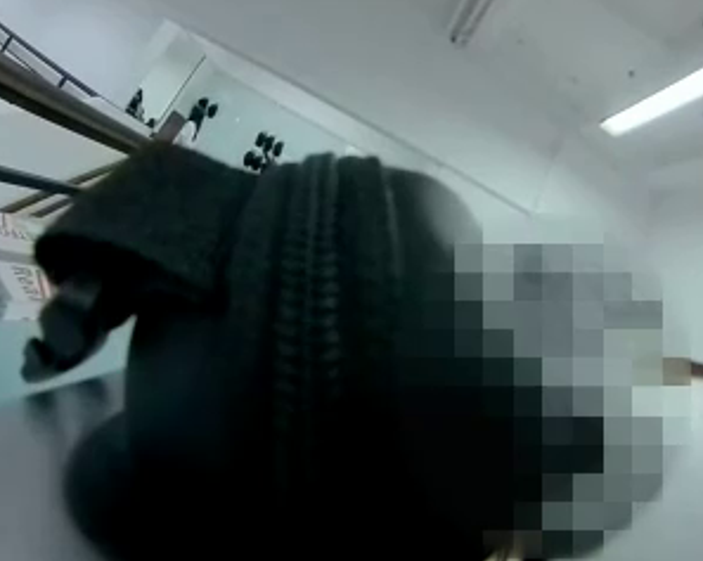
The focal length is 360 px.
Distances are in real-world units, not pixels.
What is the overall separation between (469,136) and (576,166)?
1.28m

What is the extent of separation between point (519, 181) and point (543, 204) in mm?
365

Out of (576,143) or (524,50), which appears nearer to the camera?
(524,50)

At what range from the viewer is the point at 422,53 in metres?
3.11

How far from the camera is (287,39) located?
308.3 cm

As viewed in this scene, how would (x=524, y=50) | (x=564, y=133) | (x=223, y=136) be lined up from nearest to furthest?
(x=524, y=50) < (x=564, y=133) < (x=223, y=136)

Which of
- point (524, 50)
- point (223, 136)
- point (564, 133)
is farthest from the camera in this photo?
point (223, 136)

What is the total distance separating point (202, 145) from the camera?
500.8 cm

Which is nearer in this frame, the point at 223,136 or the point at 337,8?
the point at 337,8

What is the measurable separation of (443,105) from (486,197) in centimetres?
104.9

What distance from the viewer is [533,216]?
11.179 feet

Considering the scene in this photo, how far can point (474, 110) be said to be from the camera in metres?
3.22

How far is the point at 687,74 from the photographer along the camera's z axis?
1434 millimetres

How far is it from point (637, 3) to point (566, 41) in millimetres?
806

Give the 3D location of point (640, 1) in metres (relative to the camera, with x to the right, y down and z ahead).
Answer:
(2.149, -1.846, 1.572)

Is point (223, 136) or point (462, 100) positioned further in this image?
point (223, 136)

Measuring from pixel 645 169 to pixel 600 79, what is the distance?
4.361ft

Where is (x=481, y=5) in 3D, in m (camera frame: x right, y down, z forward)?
(1.176, -2.348, 2.371)

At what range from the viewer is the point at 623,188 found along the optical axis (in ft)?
11.00

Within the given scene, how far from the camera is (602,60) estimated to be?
233.2 centimetres

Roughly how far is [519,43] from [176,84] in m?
4.65

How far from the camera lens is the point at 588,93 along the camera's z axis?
283.2 centimetres

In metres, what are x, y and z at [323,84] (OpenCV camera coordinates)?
(-0.306, -1.945, 3.179)
